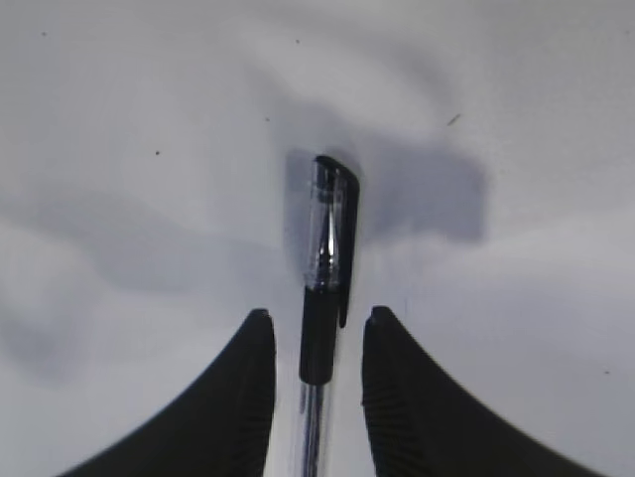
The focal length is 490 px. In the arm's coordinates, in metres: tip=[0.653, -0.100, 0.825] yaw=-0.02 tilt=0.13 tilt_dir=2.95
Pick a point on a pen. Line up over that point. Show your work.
Pen: at (335, 184)
Where the gripper would land: (321, 289)
Offset right in the image ≈ 0.003 m
Offset up in the image ≈ 0.030 m
Image right, in the arm's axes = (cos(yaw), sin(yaw)) = (cos(-0.02), sin(-0.02)) = (1.000, -0.020)
Image up, in the arm's axes = (-sin(yaw), cos(yaw)) = (0.020, 1.000)
Move = offset right * image right + offset up * image up = 0.003 * (1.000, -0.020) + 0.030 * (0.020, 1.000) = (0.004, 0.030) m
New position = tip + move = (0.653, -0.100) + (0.004, 0.030) = (0.657, -0.070) m
Length of the move = sqrt(0.004^2 + 0.030^2) = 0.030 m
Lined up before the move (within 0.02 m)? 0.030 >= 0.02, so no
